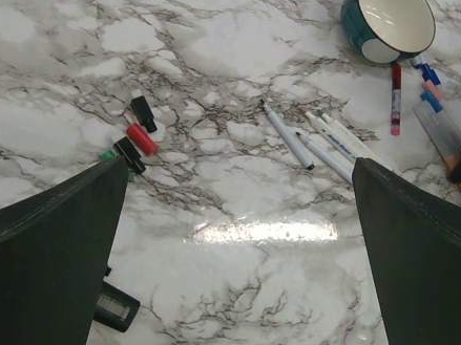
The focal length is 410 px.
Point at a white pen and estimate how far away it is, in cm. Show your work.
Pixel: (290, 138)
Edge pixels: (261, 99), (311, 168)
Apparent span = √((311 - 261)² + (168 - 99)²) = 85 px
Physical span ≈ 8.7 cm
Distance = focal length · physical span / apparent span = 410 · 8.7 / 85 = 42.0 cm
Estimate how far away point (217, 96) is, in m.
0.415
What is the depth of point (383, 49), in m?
0.456
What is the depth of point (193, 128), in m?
0.393
